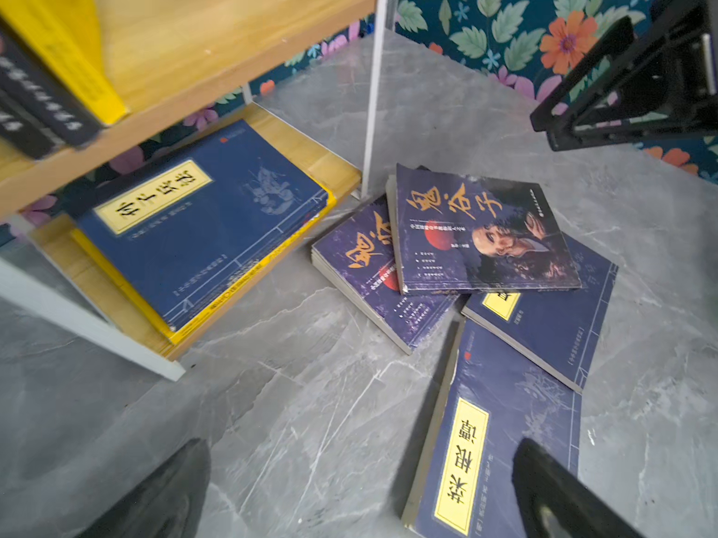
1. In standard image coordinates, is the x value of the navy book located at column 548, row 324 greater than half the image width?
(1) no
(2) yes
(2)
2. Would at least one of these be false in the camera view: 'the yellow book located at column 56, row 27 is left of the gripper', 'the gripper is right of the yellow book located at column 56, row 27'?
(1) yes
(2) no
(2)
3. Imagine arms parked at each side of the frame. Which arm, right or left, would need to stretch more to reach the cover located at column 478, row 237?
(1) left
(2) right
(1)
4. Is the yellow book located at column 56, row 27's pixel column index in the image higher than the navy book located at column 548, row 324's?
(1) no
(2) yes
(1)
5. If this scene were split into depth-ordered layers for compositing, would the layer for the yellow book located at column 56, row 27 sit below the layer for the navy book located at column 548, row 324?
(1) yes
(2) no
(2)
